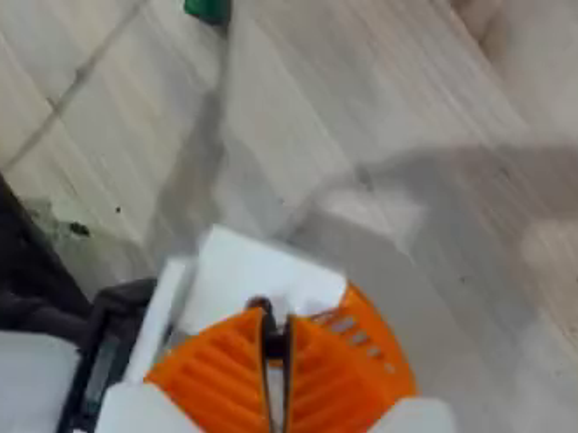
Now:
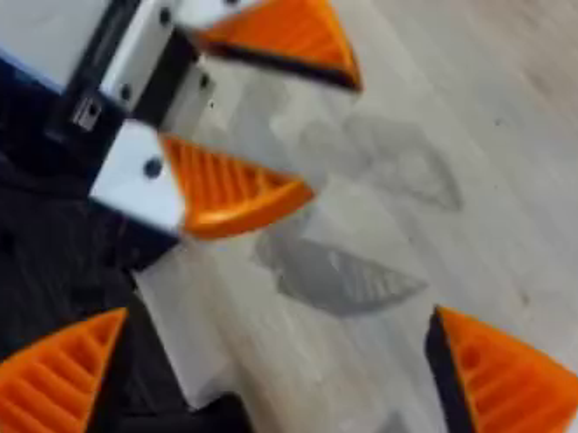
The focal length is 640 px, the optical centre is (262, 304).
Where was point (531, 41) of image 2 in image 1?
[501, 191]
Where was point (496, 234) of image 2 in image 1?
[463, 396]
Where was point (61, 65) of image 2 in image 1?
out of view
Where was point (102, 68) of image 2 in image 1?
out of view
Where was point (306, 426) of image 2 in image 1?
out of view
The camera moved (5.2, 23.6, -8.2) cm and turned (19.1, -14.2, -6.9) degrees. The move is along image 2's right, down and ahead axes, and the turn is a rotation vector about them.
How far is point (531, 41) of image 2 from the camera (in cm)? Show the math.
Match in image 1: (501, 191)
Lens distortion: small
Corrected for the turn = (501, 191) rotated by (-19.1, 14.2, 6.9) degrees = (708, 451)
Parallax in y = 451 - 41 = 410 px
Pixels from centre = 451 - 304 = 147 px
Depth = (focal length × move down - pixels from centre × move ahead) / parallax = (640 × 23.6 - 147 × (-8.2)) / 410 = (15104 - (-1205.4)) / 410 = 16309.4 / 410 = 39.8 cm
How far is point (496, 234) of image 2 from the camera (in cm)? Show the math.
Match in image 1: (463, 396)
Lens distortion: small
Corrected for the turn = (463, 396) rotated by (-19.1, 14.2, 6.9) degrees = (668, 707)
Parallax in y = 707 - 234 = 473 px
Pixels from centre = 707 - 304 = 403 px
Depth = (focal length × move down - pixels from centre × move ahead) / parallax = (640 × 23.6 - 403 × (-8.2)) / 473 = (15104 - (-3304.6)) / 473 = 18408.6 / 473 = 38.9 cm
